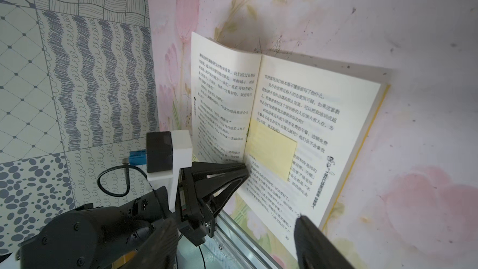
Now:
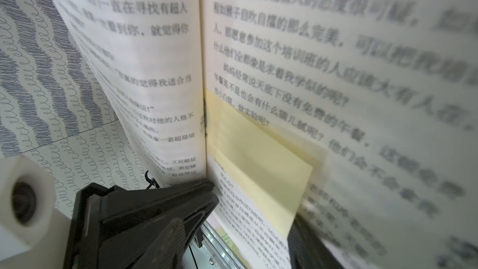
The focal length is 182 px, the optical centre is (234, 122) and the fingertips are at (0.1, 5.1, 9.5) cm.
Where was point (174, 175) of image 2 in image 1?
[227, 160]
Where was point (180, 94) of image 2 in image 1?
[243, 118]
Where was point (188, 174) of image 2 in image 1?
[233, 161]
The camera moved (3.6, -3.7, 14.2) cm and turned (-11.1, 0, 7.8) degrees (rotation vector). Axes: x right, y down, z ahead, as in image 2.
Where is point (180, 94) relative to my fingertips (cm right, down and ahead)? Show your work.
Same point in image 1: (243, 118)
Lens distortion: small
Corrected for the turn = (243, 118) rotated by (11.1, 0, -7.8) degrees = (240, 81)
Parallax in x = 240 - 180 = 60 px
Pixels from centre = 240 - 234 = 6 px
Depth = (focal length * move right - pixels from centre * move ahead) / parallax = (182 * 3.6 - 6 * 14.2) / 60 = (655.2 - 85.2) / 60 = 570 / 60 = 9.5 cm
Right of the camera = (x - centre x) * depth / focal length = (180 - 234) * 9.5 / 182 = -2.8 cm
Down from the camera = (y - centre y) * depth / focal length = (94 - 122) * 9.5 / 182 = -1.5 cm
Offset = (right, down, depth) - fingertips = (-2.8, -1.5, 9.5) - (0.1, 5.1, 9.5) = (-2.9, -6.6, 0.0) cm
Between the fingers? no
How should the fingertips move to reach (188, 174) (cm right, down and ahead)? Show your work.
Same point in image 1: (233, 161)
Lens distortion: small
Corrected for the turn = (233, 161) rotated by (11.1, 0, -7.8) degrees = (236, 125)
Parallax in y = 125 - 174 = -49 px
Pixels from centre = 125 - 122 = 3 px
Depth = (focal length * move down - pixels from centre * move ahead) / parallax = (182 * (-3.7) - 3 * 14.2) / (-49) = (-673.4 - 42.6) / (-49) = -716 / (-49) = 14.6 cm
Right of the camera ≈ -3.7 cm
Down from the camera ≈ 3.9 cm
Offset = (right, down, depth) - fingertips = (-3.7, 3.9, 14.6) - (0.1, 5.1, 9.5) = (-3.8, -1.2, 5.1) cm
Between the fingers? no
